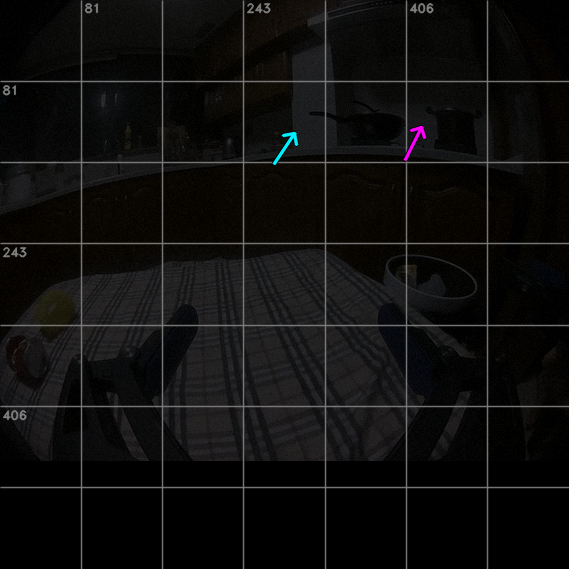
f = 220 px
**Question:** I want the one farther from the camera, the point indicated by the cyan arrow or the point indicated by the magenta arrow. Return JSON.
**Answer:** {"value": "point indicated by the cyan arrow"}

